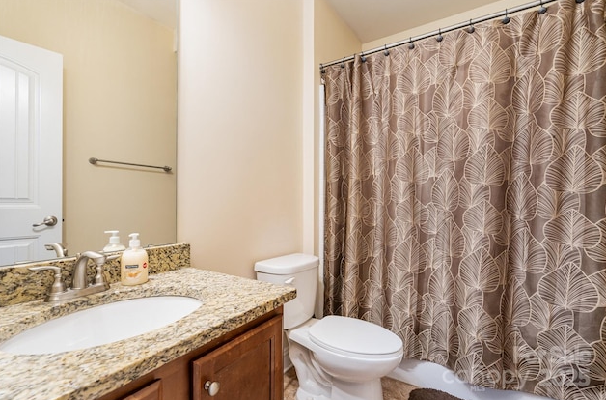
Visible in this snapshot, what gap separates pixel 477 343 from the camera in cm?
140

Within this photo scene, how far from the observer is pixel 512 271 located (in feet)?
4.55

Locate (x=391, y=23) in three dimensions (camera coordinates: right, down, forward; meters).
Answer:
(0.73, -1.45, 2.30)

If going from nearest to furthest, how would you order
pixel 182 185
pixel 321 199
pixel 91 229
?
pixel 91 229, pixel 182 185, pixel 321 199

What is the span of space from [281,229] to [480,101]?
127cm

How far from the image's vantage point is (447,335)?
1506 mm

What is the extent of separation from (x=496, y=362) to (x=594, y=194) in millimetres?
897

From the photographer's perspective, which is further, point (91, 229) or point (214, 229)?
point (214, 229)

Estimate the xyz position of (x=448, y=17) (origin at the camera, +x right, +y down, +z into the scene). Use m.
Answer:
(1.17, -1.46, 2.23)

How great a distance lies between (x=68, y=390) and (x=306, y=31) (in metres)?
2.10

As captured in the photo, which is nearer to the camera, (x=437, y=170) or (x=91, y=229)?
(x=91, y=229)

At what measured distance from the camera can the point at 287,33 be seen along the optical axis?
176 cm

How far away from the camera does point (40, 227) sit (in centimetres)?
81

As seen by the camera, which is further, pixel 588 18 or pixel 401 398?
pixel 401 398

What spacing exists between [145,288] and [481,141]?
5.23 ft

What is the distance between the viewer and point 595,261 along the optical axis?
3.96 feet

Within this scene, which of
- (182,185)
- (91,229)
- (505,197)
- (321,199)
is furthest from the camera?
(321,199)

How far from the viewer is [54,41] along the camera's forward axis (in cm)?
84

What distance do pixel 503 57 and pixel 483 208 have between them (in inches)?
29.7

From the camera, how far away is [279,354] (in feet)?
2.75

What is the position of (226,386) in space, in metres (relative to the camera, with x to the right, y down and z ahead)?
(-0.18, 0.45, 0.67)

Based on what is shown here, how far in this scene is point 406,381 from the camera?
168 cm

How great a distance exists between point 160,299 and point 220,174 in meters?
0.63
